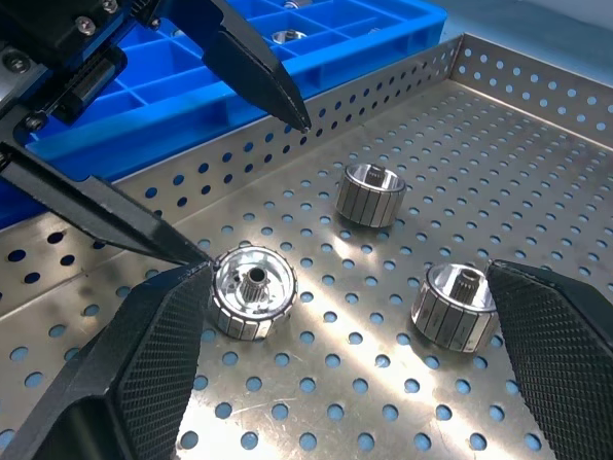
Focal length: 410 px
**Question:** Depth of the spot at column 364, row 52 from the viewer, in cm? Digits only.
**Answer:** 30.9

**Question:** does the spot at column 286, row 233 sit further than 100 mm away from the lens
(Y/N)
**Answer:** Y

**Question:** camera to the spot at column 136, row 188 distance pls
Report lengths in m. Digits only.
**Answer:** 0.198

